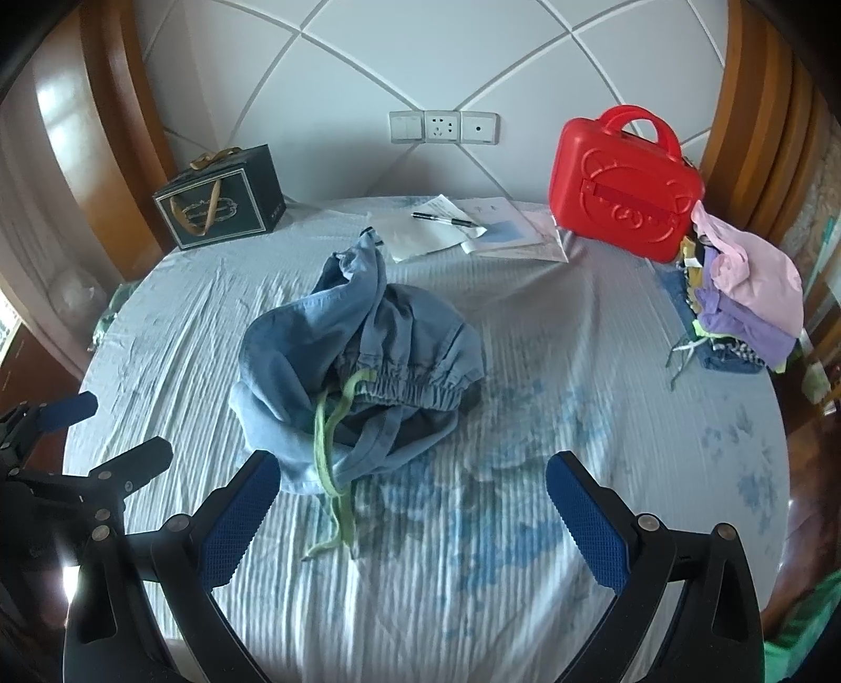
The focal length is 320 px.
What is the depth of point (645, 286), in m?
0.466
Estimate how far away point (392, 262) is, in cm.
51.3
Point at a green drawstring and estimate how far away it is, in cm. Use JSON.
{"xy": [346, 523], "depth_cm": 29.4}
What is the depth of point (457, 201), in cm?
61.0
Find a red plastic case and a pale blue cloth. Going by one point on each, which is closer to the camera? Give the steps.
Red plastic case: pixel (626, 190), depth ≈ 38.6 cm
Pale blue cloth: pixel (305, 347), depth ≈ 31.3 cm
Comparison: 31.3 < 38.6
Answer: pale blue cloth
